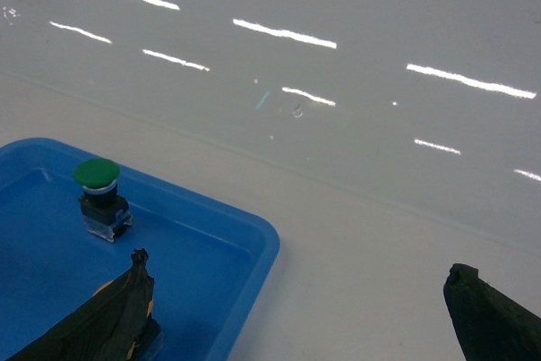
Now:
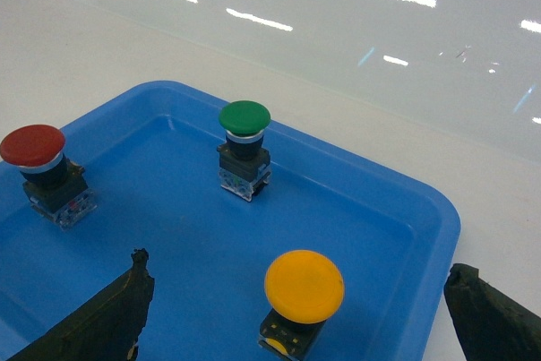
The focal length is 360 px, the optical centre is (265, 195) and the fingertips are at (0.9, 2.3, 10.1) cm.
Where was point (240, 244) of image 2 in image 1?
[100, 281]
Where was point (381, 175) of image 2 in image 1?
[222, 211]
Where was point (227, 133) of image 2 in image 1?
[82, 187]
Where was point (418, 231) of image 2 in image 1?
[253, 254]
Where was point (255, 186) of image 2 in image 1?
[116, 229]
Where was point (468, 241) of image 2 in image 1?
[296, 259]
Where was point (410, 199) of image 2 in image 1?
[246, 228]
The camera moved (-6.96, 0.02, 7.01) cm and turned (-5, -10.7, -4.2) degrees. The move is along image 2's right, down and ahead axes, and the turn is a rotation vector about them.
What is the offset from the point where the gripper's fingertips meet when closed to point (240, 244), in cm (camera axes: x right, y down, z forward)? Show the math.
Match in image 1: (100, 281)
Lens distortion: small
Without the rotation = (100, 281) rotated by (5, 10.7, 4.2) degrees = (173, 235)
Shift in x = 173 - 240 = -67 px
Pixels from centre = 173 - 265 = -92 px
Depth = (focal length · move right - pixels from centre · move ahead) / shift = (360 · (-6.96) - (-92) · 7.01) / (-67) = (-2505.6 - (-644.92)) / (-67) = -1860.68 / (-67) = 27.8 cm
Right of the camera = (x - centre x) · depth / focal length = (240 - 265) · 27.8 / 360 = -1.9 cm
Down from the camera = (y - centre y) · depth / focal length = (244 - 195) · 27.8 / 360 = 3.8 cm
Offset = (right, down, depth) - fingertips = (-1.9, 3.8, 27.8) - (0.9, 2.3, 10.1) = (-2.8, 1.5, 17.7) cm
Between the fingers? no
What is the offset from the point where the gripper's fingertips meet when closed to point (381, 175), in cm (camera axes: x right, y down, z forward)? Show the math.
Match in image 1: (222, 211)
Lens distortion: small
Without the rotation = (222, 211) rotated by (5, 10.7, 4.2) degrees = (290, 179)
Shift in x = 290 - 381 = -91 px
Pixels from centre = 290 - 265 = 25 px
Depth = (focal length · move right - pixels from centre · move ahead) / shift = (360 · (-6.96) - 25 · 7.01) / (-91) = (-2505.6 - 175.25) / (-91) = -2680.85 / (-91) = 29.5 cm
Right of the camera = (x - centre x) · depth / focal length = (381 - 265) · 29.5 / 360 = 9.5 cm
Down from the camera = (y - centre y) · depth / focal length = (175 - 195) · 29.5 / 360 = -1.6 cm
Offset = (right, down, depth) - fingertips = (9.5, -1.6, 29.5) - (0.9, 2.3, 10.1) = (8.6, -3.9, 19.4) cm
Between the fingers? no
